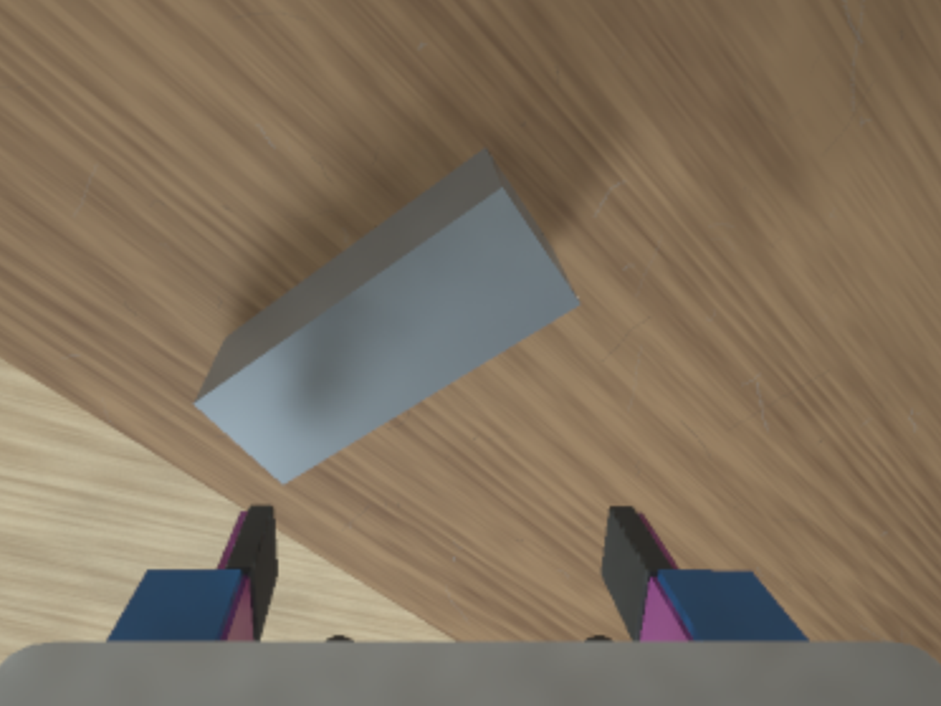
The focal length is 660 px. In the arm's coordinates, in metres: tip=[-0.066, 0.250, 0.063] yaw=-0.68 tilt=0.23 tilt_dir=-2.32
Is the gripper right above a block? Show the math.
Block: at (388, 322)
Where the gripper would land: (433, 403)
Error right in the image ≈ -0.011 m
Error up in the image ≈ 0.041 m
Image right, in the arm's axes = (cos(yaw), sin(yaw)) = (cos(-0.68), sin(-0.68)) = (0.778, -0.629)
Image up, in the arm's axes = (-sin(yaw), cos(yaw)) = (0.629, 0.778)
Move = error right * image right + error up * image up = -0.011 * (0.778, -0.629) + 0.041 * (0.629, 0.778) = (0.017, 0.039) m
Goal = tip + move = (-0.066, 0.250) + (0.017, 0.039) = (-0.049, 0.289) m
Distance to move = sqrt(0.017^2 + 0.039^2) = 0.043 m
Lined up (within 0.02 m)? 0.043 >= 0.02, so no
